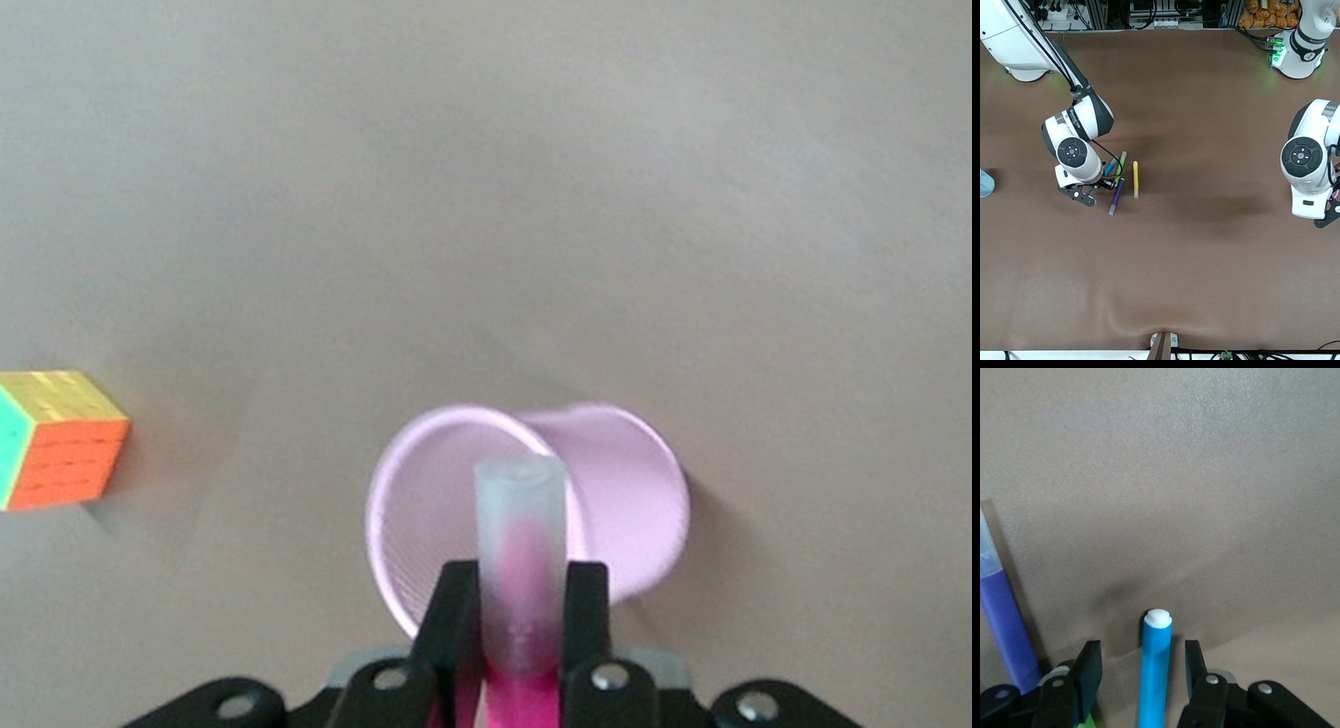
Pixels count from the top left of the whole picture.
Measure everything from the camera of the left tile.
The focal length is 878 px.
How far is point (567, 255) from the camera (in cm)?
39.4
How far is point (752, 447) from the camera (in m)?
0.350
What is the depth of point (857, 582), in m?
0.329
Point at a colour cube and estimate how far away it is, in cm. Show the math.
Location: (44, 435)
Edge pixels: (39, 373), (44, 508)
Apparent size = √((44 - 39)² + (508 - 373)²) = 135 px
Actual size ≈ 8.1 cm
Distance = focal length × actual size / apparent size = 878 × 8.1 / 135 = 52.7 cm
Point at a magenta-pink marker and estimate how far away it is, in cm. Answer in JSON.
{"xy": [524, 546], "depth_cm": 14.1}
